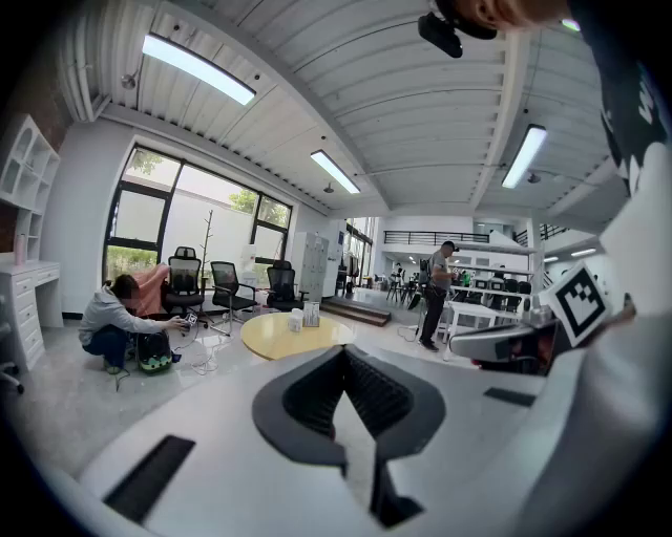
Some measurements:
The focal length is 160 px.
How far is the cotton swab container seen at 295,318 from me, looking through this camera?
Approximately 0.78 m
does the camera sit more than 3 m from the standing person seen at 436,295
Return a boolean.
False
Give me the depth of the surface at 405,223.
Approximately 4.80 m
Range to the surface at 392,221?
Approximately 5.01 m
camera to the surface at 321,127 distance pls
Approximately 1.51 m
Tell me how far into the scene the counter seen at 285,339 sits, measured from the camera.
Approximately 0.69 m
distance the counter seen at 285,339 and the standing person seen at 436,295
Approximately 2.18 m
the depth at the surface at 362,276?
Approximately 5.31 m
